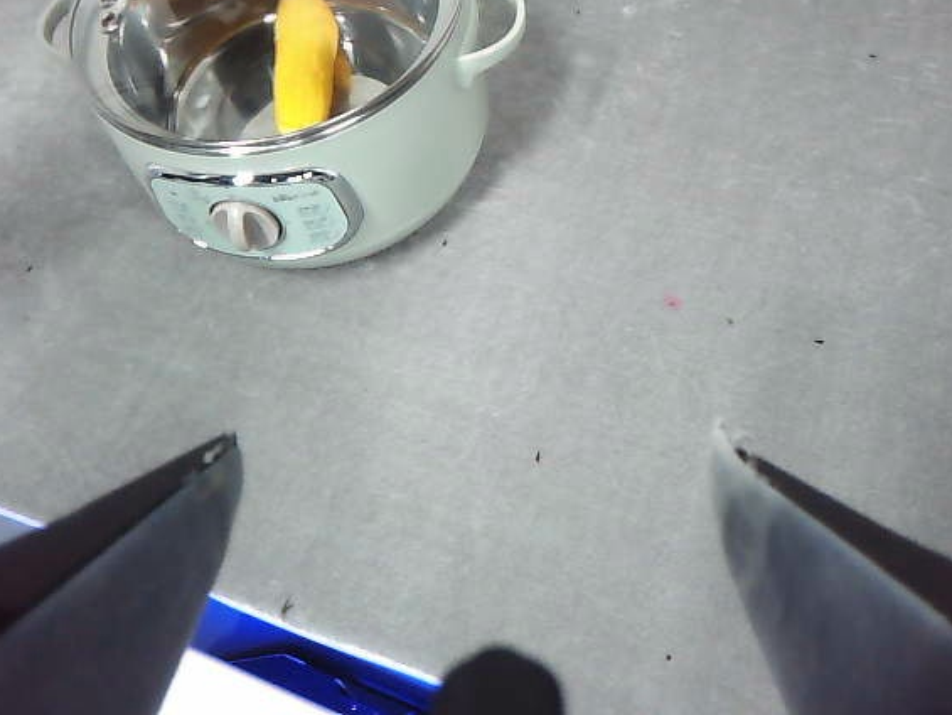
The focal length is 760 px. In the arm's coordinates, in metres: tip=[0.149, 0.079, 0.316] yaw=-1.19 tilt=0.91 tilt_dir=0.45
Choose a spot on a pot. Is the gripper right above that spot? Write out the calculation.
Pot: pixel (427, 142)
Where the gripper would land: (532, 659)
Gap right in the image ~ -0.052 m
Gap up in the image ~ 0.264 m
Image right, in the arm's axes = (cos(yaw), sin(yaw)) = (cos(-1.19), sin(-1.19)) = (0.372, -0.928)
Image up, in the arm's axes = (-sin(yaw), cos(yaw)) = (0.928, 0.372)
Move = gap right * image right + gap up * image up = -0.052 * (0.372, -0.928) + 0.264 * (0.928, 0.372) = (0.226, 0.146) m
Goal = tip + move = (0.149, 0.079) + (0.226, 0.146) = (0.375, 0.225) m
Distance to move = sqrt(0.226**2 + 0.146**2) = 0.269 m
Lined up (within 0.02 m)? 0.269 >= 0.02, so no
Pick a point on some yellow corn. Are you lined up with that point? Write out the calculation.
Yellow corn: pixel (309, 61)
Where the gripper would land: (532, 659)
Gap right in the image ~ -0.136 m
Gap up in the image ~ 0.347 m
Image right, in the arm's axes = (cos(yaw), sin(yaw)) = (cos(-1.19), sin(-1.19)) = (0.372, -0.928)
Image up, in the arm's axes = (-sin(yaw), cos(yaw)) = (0.928, 0.372)
Move = gap right * image right + gap up * image up = -0.136 * (0.372, -0.928) + 0.347 * (0.928, 0.372) = (0.271, 0.255) m
Goal = tip + move = (0.149, 0.079) + (0.271, 0.255) = (0.420, 0.334) m
Distance to move = sqrt(0.271**2 + 0.255**2) = 0.372 m
Lined up (within 0.02 m)? 0.372 >= 0.02, so no
